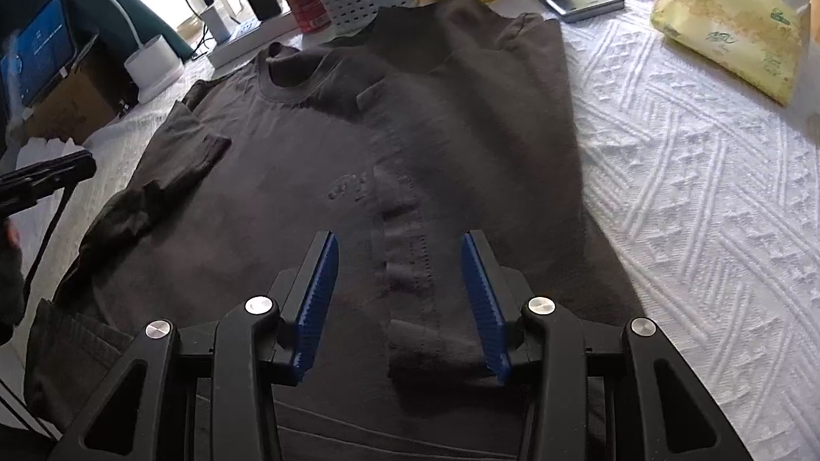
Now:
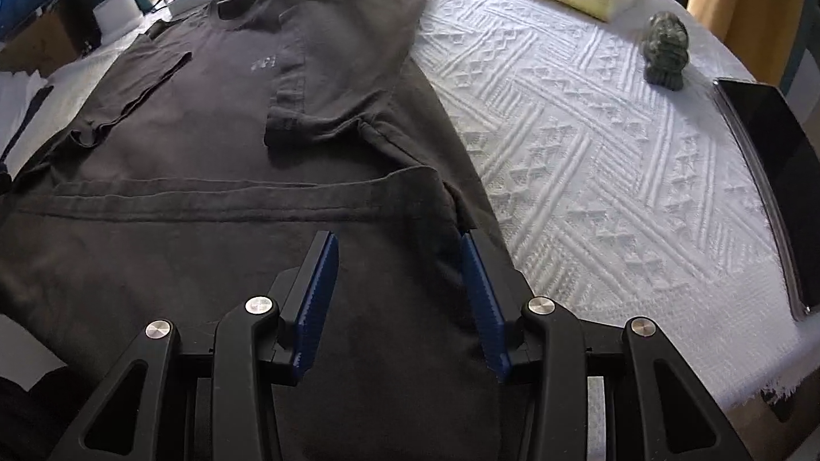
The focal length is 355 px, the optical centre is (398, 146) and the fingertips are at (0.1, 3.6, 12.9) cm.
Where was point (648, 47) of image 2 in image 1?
out of view
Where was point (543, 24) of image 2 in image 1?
[725, 119]
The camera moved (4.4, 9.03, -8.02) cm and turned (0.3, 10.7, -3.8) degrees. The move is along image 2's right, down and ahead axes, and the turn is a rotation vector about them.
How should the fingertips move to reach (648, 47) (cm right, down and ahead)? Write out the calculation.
Same point in image 1: out of view, so can't triangulate
Depth ≈ 17.9 cm
Right of the camera ≈ 16.0 cm
Down from the camera ≈ -6.3 cm
Offset = (right, down, depth) - fingertips = (16.0, -6.3, 17.9) - (0.1, 3.6, 12.9) = (15.9, -9.9, 5.0) cm
Between the fingers? no
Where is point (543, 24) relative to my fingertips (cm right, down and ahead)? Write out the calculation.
Same point in image 1: (725, 119)
Lens distortion: too large to triangulate
Depth ≈ 24.6 cm
Right of the camera ≈ 11.2 cm
Down from the camera ≈ -9.4 cm
Offset = (right, down, depth) - fingertips = (11.2, -9.4, 24.6) - (0.1, 3.6, 12.9) = (11.1, -13.0, 11.7) cm
Between the fingers? no
